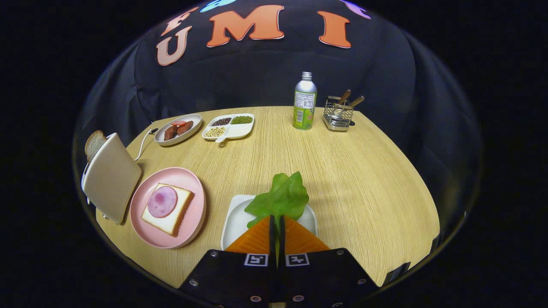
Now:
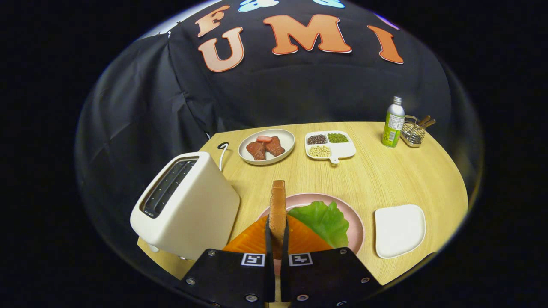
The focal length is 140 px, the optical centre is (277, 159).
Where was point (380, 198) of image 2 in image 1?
[253, 180]
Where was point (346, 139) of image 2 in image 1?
[249, 121]
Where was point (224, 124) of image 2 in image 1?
[168, 112]
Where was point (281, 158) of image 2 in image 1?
[181, 139]
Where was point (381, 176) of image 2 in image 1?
[268, 157]
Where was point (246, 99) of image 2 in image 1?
[182, 88]
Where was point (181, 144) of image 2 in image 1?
[129, 131]
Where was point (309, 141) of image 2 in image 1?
[214, 123]
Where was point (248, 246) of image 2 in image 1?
on the gripper
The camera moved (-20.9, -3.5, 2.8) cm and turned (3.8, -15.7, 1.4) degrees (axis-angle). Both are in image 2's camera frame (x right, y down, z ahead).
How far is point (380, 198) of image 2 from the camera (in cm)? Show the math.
Same point in image 1: (253, 180)
Lens distortion: too large to triangulate
Depth ≈ 25.0 cm
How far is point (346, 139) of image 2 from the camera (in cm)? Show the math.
Same point in image 1: (249, 121)
Lens distortion: too large to triangulate
Depth ≈ 44.5 cm
